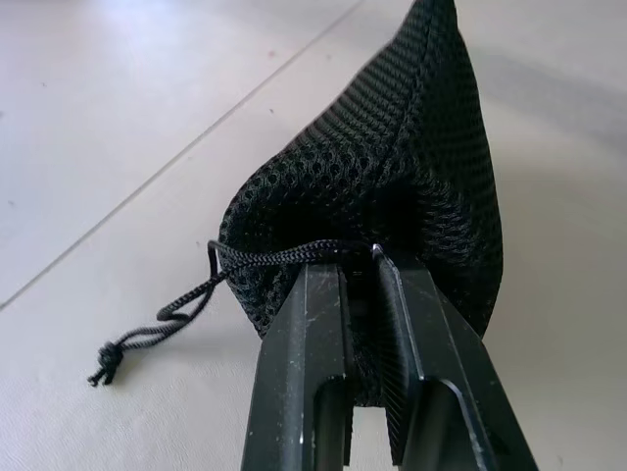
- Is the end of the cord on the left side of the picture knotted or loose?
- The end of the cord is tied in a knot.
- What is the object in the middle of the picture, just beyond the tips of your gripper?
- A black mesh drawstring pouch
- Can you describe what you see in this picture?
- My dark gripper fingers are at a black mesh drawstring pouch, whose knotted cord trails to the left over a pale surface with a thin dark line across it.
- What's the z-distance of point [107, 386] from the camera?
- 0.116 m
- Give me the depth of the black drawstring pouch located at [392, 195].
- 0.091 m
